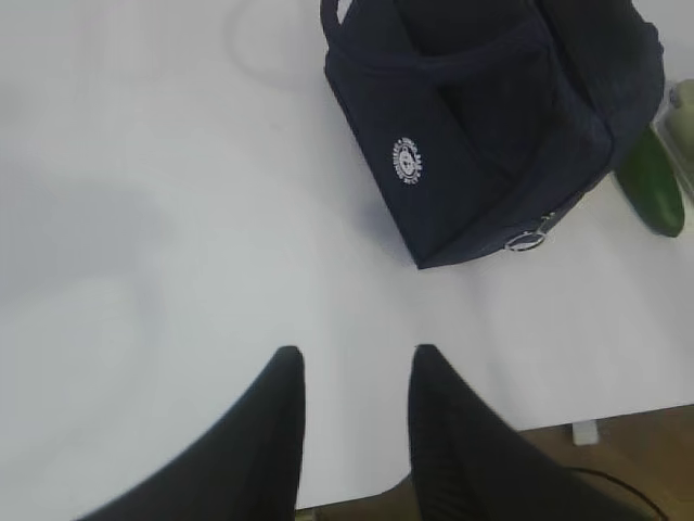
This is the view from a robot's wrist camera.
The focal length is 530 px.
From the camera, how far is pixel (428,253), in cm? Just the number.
40.5
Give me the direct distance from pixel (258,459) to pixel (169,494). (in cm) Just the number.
1.3
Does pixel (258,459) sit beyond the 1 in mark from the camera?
Yes.
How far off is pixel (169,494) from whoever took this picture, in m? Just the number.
0.066
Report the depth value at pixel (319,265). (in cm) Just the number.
40.4
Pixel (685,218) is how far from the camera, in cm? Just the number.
51.4
